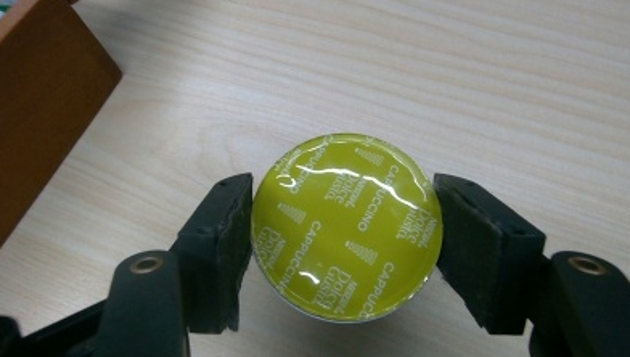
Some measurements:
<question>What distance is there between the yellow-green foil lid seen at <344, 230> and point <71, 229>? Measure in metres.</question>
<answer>about 0.126 m</answer>
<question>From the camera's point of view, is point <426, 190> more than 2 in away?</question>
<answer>yes</answer>
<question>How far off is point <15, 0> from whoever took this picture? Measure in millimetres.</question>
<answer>about 126 mm</answer>
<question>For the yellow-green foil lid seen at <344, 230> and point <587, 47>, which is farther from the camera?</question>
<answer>point <587, 47></answer>
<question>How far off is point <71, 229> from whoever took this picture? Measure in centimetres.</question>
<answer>about 14.5 cm</answer>
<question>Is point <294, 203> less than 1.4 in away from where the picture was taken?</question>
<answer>no</answer>
